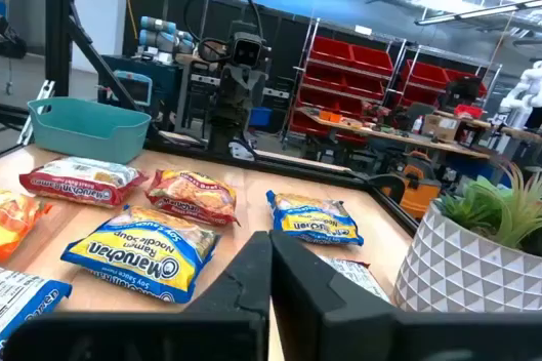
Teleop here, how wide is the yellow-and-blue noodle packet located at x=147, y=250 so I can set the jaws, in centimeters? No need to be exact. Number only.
12
